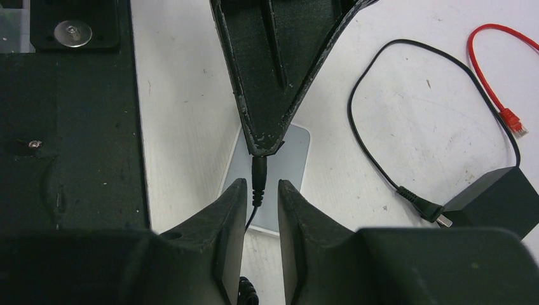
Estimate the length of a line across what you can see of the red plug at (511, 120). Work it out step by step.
Real span ≈ 4.4 cm
Opposite edges: (503, 109), (523, 135)
Apparent span = √((523 − 503)² + (135 − 109)²) = 33 px
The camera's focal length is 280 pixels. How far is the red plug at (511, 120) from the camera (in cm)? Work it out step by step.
Depth = focal length × real span / apparent span = 280 × 4.4 / 33 = 37.3 cm
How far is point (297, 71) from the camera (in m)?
0.13
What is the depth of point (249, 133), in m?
0.14
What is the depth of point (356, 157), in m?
0.29
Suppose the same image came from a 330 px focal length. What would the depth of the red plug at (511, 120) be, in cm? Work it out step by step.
Depth = focal length × real span / apparent span = 330 × 4.4 / 33 = 44.0 cm
